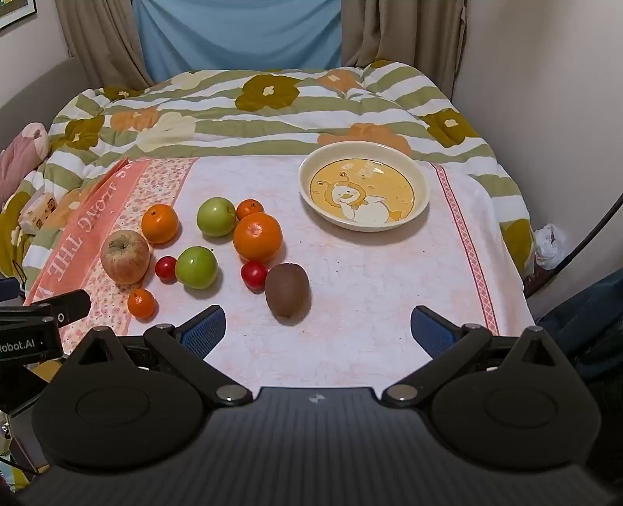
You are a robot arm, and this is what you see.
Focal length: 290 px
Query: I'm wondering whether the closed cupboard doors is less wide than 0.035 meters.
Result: no closed cupboard doors visible
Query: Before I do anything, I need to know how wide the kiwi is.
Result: 0.050 meters
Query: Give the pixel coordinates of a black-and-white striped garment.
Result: no black-and-white striped garment in view
